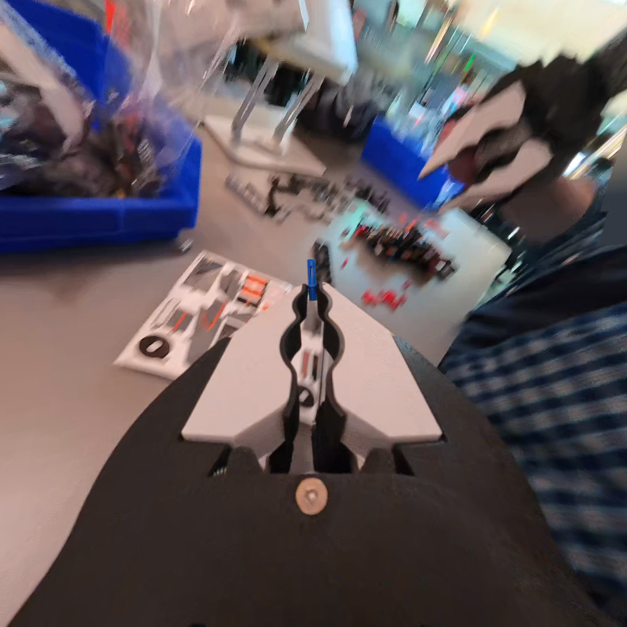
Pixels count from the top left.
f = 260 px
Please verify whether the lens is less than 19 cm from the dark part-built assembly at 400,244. no
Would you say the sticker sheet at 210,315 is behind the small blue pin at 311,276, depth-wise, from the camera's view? yes
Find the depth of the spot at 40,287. 0.199 m
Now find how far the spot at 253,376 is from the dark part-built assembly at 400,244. 0.427 m
